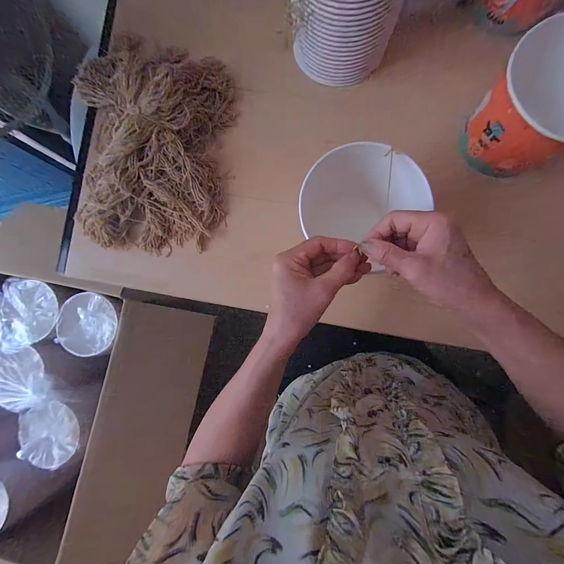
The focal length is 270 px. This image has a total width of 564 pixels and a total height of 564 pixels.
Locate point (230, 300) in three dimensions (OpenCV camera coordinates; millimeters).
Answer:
(-93, 33, 494)

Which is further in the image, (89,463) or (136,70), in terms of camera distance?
(89,463)

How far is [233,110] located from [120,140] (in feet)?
0.657

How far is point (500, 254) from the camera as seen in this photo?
23.80 inches

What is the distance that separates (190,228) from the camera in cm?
48.4

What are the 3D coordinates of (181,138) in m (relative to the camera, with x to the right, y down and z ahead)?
(-0.166, -0.238, 0.452)

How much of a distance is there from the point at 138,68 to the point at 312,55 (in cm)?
28.9

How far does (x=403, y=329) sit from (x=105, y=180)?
56.3 centimetres

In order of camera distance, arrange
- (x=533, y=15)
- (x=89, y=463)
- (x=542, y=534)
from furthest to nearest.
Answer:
(x=89, y=463) → (x=533, y=15) → (x=542, y=534)

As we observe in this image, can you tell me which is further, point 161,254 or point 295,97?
point 295,97

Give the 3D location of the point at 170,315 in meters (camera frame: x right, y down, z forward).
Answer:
(-0.298, 0.088, 0.725)

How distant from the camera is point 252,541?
22.0cm

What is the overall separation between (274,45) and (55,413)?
38.96 inches

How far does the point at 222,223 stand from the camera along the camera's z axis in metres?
0.490

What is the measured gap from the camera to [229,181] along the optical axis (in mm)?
497

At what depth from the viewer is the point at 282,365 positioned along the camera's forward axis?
297 mm

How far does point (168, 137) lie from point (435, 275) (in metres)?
0.442

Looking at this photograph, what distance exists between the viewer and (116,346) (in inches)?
27.31

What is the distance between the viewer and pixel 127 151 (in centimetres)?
44.3

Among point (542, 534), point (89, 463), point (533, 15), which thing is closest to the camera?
point (542, 534)

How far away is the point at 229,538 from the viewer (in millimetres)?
221

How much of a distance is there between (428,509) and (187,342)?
67.7cm

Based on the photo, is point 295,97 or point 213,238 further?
point 295,97
